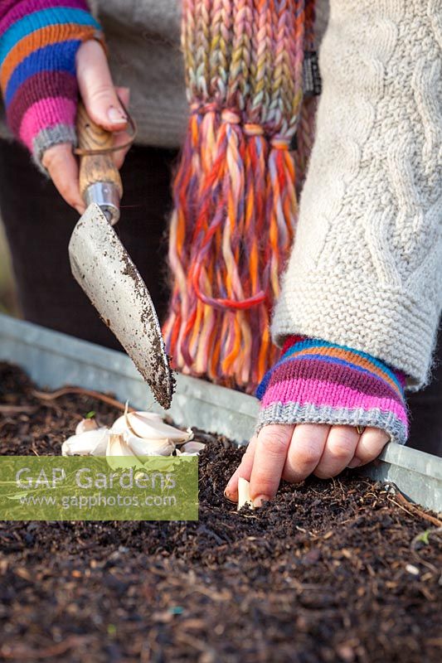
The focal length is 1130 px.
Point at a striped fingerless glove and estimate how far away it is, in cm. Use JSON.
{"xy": [332, 389], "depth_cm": 72.6}
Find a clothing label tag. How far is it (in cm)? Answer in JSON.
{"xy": [311, 75], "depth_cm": 86.8}
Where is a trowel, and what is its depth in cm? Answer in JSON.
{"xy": [114, 263], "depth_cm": 78.0}
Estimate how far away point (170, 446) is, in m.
0.786
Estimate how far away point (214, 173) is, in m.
0.848
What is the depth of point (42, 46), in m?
0.872
